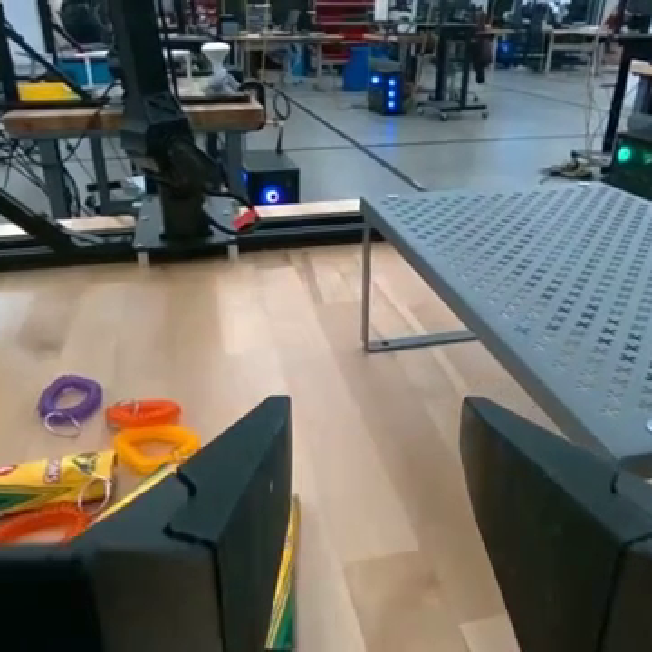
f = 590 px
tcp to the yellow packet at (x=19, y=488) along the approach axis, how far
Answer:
19.1 cm forward.
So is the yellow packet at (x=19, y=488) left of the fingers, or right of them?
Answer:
Left for the yellow packet at (x=19, y=488).
